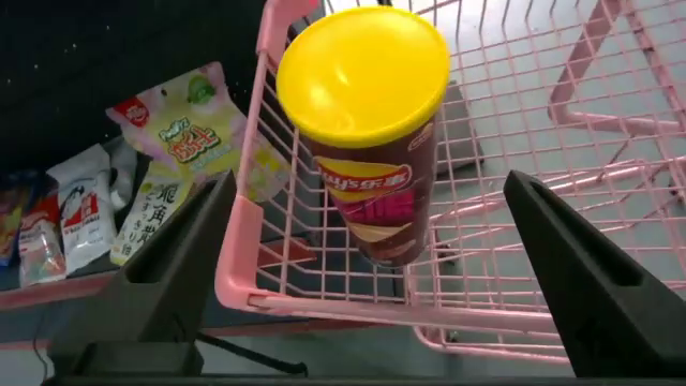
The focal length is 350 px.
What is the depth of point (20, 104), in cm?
66.3
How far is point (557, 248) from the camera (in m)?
0.09
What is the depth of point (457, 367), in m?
0.77
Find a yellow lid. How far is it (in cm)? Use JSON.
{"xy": [366, 64], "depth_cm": 14.1}
